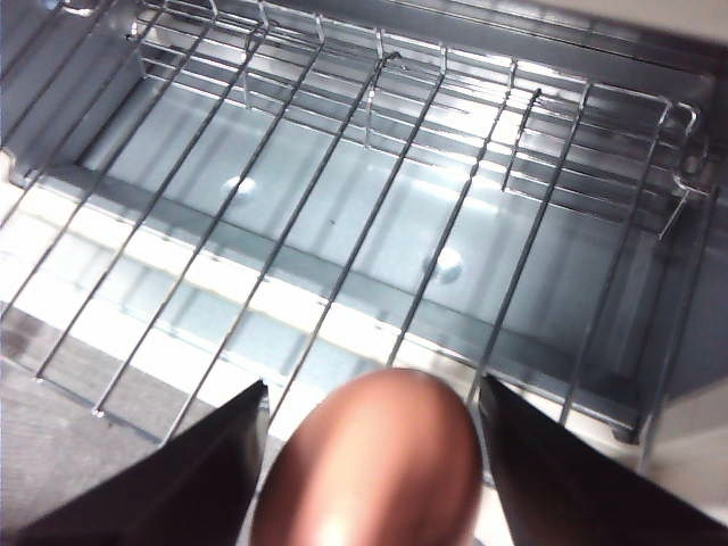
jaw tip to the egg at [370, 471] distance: 3.0 cm
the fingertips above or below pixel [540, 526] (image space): above
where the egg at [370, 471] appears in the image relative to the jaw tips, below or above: below
